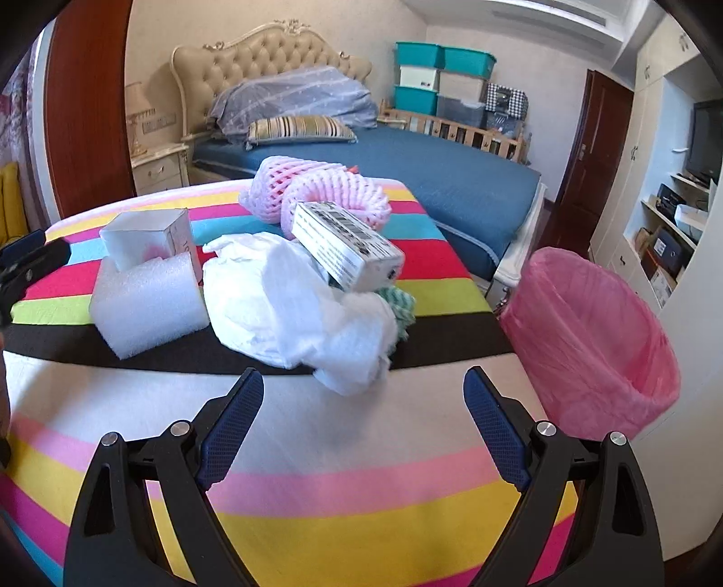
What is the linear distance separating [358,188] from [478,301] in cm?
14.0

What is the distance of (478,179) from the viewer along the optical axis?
1.037m

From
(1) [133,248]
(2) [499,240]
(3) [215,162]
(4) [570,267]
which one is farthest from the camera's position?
(3) [215,162]

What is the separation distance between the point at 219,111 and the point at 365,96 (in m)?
1.123

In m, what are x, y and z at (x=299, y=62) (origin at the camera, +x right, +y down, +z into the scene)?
(-0.540, -1.983, 1.681)

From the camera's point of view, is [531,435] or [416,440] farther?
[416,440]

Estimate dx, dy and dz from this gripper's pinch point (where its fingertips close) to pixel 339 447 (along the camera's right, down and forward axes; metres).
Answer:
(-0.014, 0.042, 0.002)

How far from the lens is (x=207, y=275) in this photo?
0.147m

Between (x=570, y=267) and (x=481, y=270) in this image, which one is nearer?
(x=570, y=267)

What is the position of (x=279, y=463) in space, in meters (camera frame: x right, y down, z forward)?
(-0.043, 0.085, 0.120)

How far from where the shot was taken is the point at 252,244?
0.517 feet

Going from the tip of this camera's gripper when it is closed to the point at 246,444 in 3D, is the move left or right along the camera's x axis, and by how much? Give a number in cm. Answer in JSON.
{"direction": "left", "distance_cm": 6.4}

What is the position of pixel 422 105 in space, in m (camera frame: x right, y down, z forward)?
(0.709, -2.314, 2.717)

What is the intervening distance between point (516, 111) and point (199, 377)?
3314 mm

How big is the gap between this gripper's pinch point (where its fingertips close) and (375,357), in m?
0.011

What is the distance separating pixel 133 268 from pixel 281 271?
0.128 meters

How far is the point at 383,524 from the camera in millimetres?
100

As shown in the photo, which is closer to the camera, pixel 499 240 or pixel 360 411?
pixel 360 411

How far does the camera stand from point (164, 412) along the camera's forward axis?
127 millimetres

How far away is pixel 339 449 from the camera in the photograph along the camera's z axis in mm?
130

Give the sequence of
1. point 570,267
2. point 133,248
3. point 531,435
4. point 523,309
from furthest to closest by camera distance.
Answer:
point 570,267, point 523,309, point 133,248, point 531,435

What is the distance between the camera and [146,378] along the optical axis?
14.1 cm

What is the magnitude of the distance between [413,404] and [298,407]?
0.218 feet

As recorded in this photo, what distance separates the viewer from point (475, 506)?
0.106 m

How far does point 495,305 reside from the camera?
733 millimetres

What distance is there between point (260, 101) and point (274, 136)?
0.482m

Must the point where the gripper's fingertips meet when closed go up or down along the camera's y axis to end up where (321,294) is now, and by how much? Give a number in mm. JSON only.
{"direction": "up", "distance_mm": 38}
